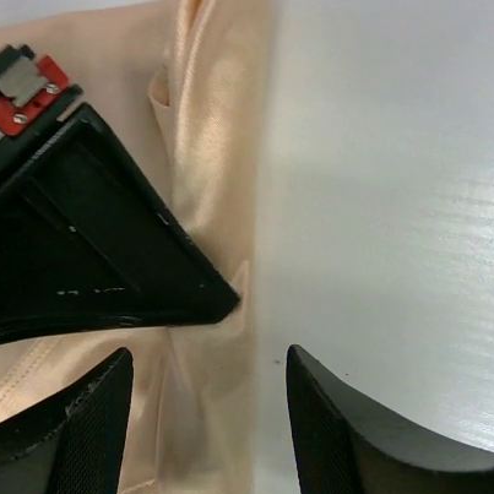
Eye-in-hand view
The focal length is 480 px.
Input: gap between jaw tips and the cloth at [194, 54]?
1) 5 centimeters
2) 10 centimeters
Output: 2
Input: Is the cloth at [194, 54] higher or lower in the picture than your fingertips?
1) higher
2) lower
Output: 1
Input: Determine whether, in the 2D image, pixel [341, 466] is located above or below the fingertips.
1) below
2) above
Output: 1
